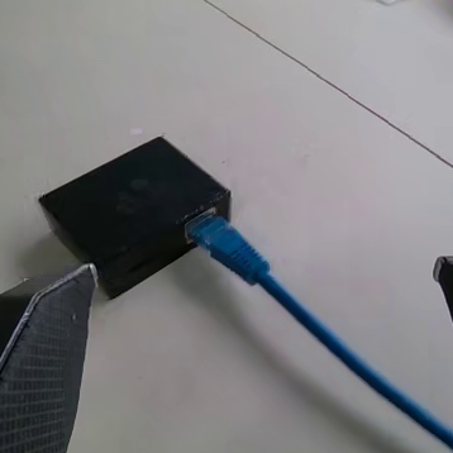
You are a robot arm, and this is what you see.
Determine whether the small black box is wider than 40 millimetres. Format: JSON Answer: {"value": true}
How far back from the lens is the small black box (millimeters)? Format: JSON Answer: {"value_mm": 182}
